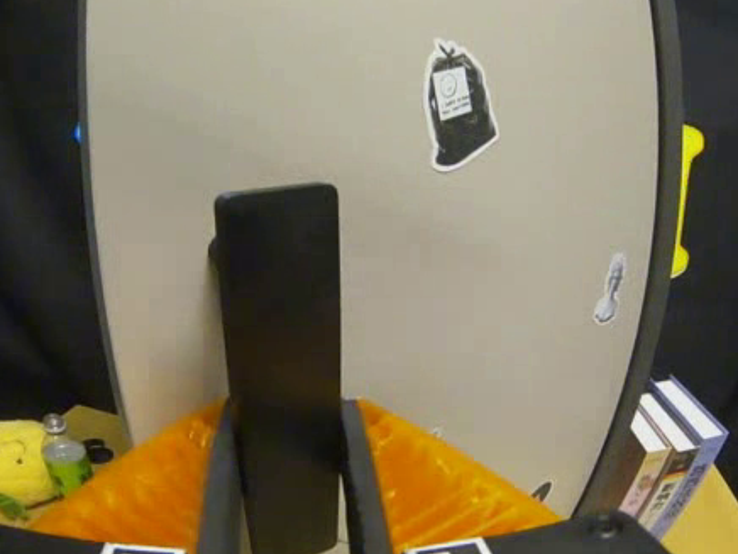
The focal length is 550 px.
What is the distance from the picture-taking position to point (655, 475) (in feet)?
1.70

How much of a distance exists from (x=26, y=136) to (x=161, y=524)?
0.91 metres

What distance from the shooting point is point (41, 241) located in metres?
0.81

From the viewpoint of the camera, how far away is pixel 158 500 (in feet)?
0.33

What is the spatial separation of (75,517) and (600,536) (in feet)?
0.31

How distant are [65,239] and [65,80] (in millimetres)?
301

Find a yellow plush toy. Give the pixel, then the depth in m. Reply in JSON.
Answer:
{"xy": [7, 463], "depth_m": 0.587}

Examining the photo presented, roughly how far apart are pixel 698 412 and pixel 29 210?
3.338ft

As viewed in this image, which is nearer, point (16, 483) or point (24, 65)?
point (16, 483)

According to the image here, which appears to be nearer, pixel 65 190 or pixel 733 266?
pixel 65 190

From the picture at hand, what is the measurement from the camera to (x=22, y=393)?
89.9 cm

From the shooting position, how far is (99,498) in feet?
0.32

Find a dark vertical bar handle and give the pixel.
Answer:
(280, 300)

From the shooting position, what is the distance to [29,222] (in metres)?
0.80

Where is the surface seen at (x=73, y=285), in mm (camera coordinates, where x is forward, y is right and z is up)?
(829, -482, -34)

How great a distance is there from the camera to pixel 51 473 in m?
0.57

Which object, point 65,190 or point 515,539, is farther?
point 65,190

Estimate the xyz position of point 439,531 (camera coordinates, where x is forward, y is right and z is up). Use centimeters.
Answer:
(9.4, 1.4, -5.5)

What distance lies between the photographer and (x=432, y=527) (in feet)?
0.31
